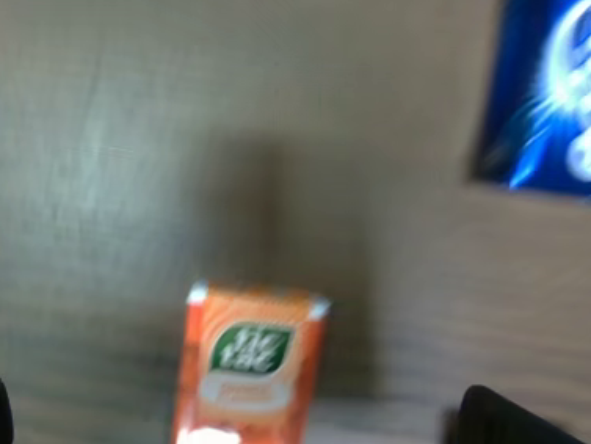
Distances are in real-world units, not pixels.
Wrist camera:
**If I drew a straight line from the spot at pixel [246, 160] to the spot at pixel [82, 264], how long would it be?**
The Euclidean distance from the spot at pixel [246, 160] to the spot at pixel [82, 264] measures 2.2 inches.

**how far is the spot at pixel [276, 380] from the orange candy box near [248, 393] in real life**
A straight line from the orange candy box near [248, 393] to the spot at pixel [276, 380] would be 0.3 inches long.

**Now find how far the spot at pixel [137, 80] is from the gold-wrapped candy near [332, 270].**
There isn't a gold-wrapped candy in this view.

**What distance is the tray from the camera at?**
I can't see the tray here.

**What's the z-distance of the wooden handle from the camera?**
I can't find the wooden handle in this picture.

**How far does the camera sit from the spot at pixel [458, 295]?**
Along the camera's viewing axis, the spot at pixel [458, 295] is 6.3 inches out.

